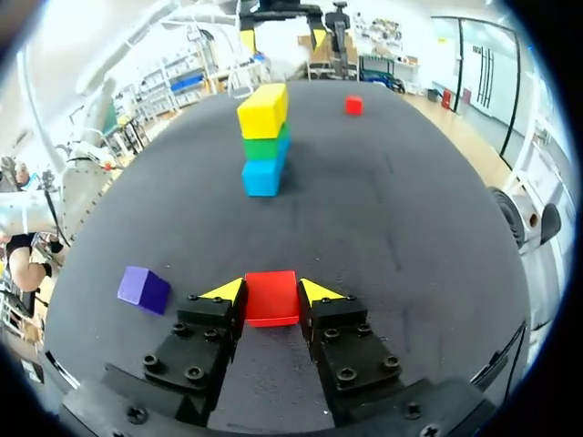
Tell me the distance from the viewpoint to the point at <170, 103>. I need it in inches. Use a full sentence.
In camera coordinates, the point at <170, 103> has a depth of 130.8 inches.

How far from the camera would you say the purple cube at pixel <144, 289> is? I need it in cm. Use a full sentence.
The purple cube at pixel <144, 289> has a depth from the camera of 10.6 centimeters.

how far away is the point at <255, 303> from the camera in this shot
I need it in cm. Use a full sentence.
The camera is separated from the point at <255, 303> by 9.3 centimeters.

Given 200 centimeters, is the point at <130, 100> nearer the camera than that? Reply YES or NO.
YES

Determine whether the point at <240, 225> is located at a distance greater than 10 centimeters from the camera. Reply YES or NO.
YES

